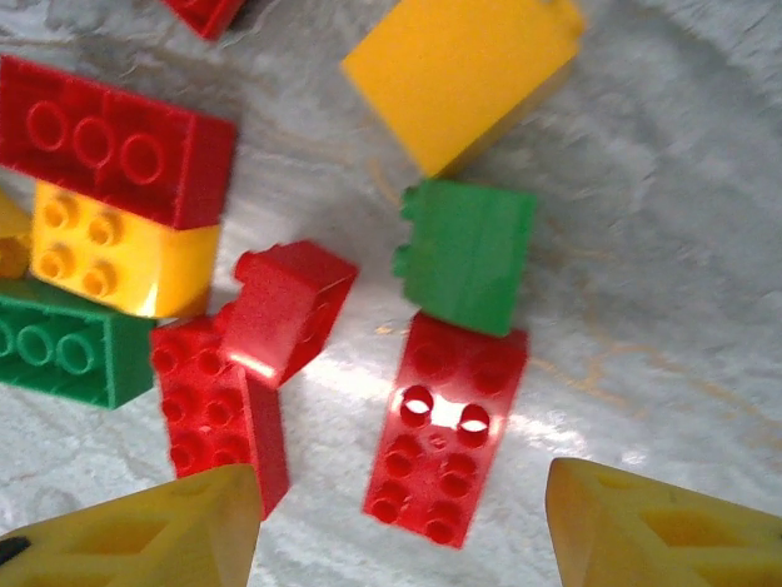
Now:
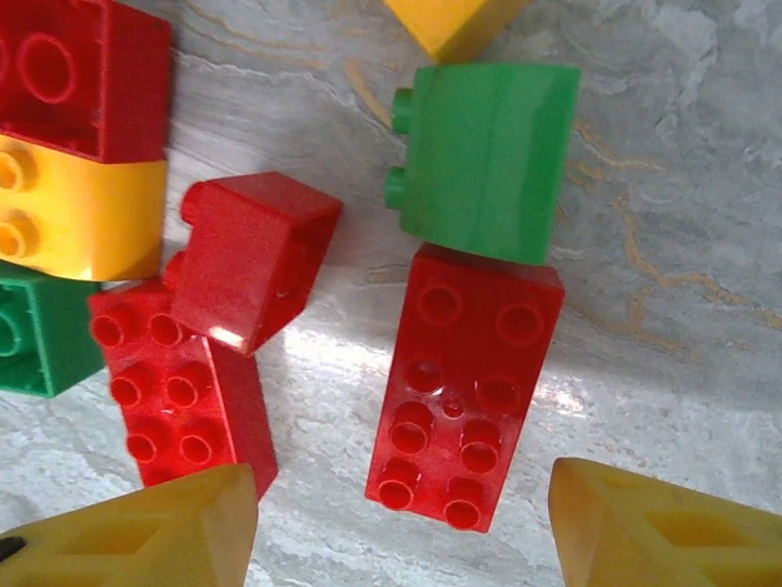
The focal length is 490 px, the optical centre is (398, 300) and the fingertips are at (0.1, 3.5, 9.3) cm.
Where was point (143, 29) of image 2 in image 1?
[216, 131]
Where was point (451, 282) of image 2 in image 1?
[439, 342]
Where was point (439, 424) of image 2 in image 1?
[424, 455]
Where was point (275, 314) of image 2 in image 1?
[299, 355]
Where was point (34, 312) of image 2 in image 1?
[107, 340]
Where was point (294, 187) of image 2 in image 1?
[321, 254]
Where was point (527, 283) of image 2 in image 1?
[498, 347]
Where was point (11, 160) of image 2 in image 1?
[105, 223]
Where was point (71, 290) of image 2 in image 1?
[137, 324]
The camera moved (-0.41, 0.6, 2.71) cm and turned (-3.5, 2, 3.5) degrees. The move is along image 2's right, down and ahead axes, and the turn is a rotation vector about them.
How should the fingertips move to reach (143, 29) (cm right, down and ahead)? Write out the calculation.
In image 1: (216, 131)
Lens distortion: small
With the camera's turn undone = (216, 131) rotated by (3.5, -2, -3.5) degrees = (180, 107)
Parallax in y = 107 - 29 = 78 px
Pixels from centre = 107 - 300 = -193 px
Depth = (focal length × move down - pixels from centre × move ahead) / parallax = (490 × 0.6 - (-193) × 2.71) / 78 = (294 - (-523.03)) / 78 = 817.03 / 78 = 10.5 cm
Right of the camera = (x - centre x) × depth / focal length = (143 - 398) × 10.5 / 490 = -5.5 cm
Down from the camera = (y - centre y) × depth / focal length = (29 - 300) × 10.5 / 490 = -5.8 cm
Offset = (right, down, depth) - fingertips = (-5.5, -5.8, 10.5) - (0.1, 3.5, 9.3) = (-5.6, -9.3, 1.2) cm
Between the fingers? no
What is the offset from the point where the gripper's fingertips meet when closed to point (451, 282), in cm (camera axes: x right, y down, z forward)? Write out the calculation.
In image 1: (439, 342)
Lens distortion: small
With the camera's turn undone = (439, 342) rotated by (3.5, -2, -3.5) degrees = (423, 310)
Parallax in x = 423 - 451 = -28 px
Pixels from centre = 423 - 398 = 25 px
Depth = (focal length × move right - pixels from centre × move ahead) / parallax = (490 × (-0.41) - 25 × 2.71) / (-28) = (-200.9 - 67.75) / (-28) = -268.65 / (-28) = 9.6 cm
Right of the camera = (x - centre x) × depth / focal length = (451 - 398) × 9.6 / 490 = 1.0 cm
Down from the camera = (y - centre y) × depth / focal length = (282 - 300) × 9.6 / 490 = -0.4 cm
Offset = (right, down, depth) - fingertips = (1.0, -0.4, 9.6) - (0.1, 3.5, 9.3) = (0.9, -3.9, 0.3) cm
Between the fingers? no
